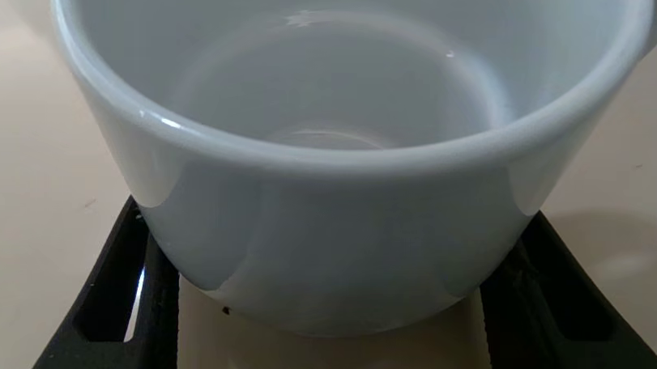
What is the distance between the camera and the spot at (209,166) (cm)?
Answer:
6 centimetres
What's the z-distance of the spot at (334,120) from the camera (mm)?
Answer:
134 millimetres
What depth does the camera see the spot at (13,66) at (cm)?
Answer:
18 centimetres
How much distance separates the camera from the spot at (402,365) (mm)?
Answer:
118 millimetres
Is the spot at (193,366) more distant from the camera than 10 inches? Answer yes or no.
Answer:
no
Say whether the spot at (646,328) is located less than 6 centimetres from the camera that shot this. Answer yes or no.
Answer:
no
